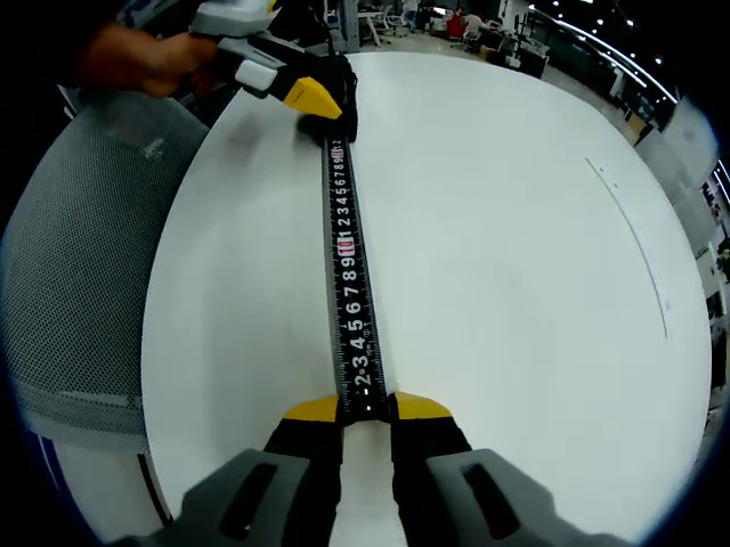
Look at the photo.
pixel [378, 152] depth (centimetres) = 20.7
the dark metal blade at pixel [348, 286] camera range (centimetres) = 13.5
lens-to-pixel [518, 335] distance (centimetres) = 13.8
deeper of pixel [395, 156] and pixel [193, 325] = pixel [395, 156]
